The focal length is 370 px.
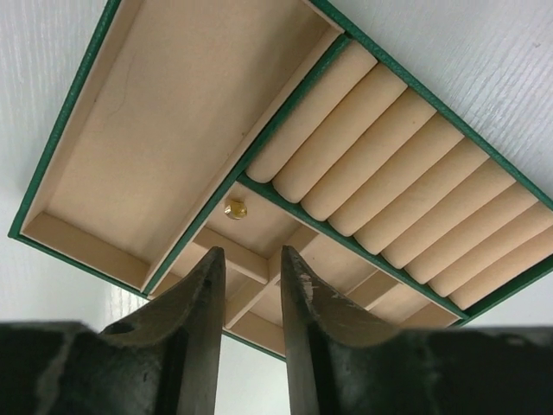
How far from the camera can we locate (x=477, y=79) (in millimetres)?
153

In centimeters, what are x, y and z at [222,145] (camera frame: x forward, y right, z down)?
(16.2, -2.4, -2.7)

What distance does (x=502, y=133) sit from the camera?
16.6 centimetres

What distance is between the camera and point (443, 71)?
151mm

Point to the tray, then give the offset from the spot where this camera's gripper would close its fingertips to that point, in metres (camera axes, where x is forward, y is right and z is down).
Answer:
[170, 113], offset (0.004, -0.034, -0.058)

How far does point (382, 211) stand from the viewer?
6.51 inches

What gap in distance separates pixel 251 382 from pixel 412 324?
4.87 inches

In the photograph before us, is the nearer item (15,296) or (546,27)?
(546,27)

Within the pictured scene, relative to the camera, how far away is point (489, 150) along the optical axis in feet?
0.475

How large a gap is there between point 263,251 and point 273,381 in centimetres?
12.9

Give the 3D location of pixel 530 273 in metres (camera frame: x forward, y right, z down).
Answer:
(0.184, 0.121, 0.032)

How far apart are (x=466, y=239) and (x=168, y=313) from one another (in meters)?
0.145

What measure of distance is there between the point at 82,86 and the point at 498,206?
0.173 metres

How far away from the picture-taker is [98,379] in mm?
38

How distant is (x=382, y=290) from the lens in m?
0.191

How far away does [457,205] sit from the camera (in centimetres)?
16.4

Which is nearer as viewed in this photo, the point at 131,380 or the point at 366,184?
the point at 131,380
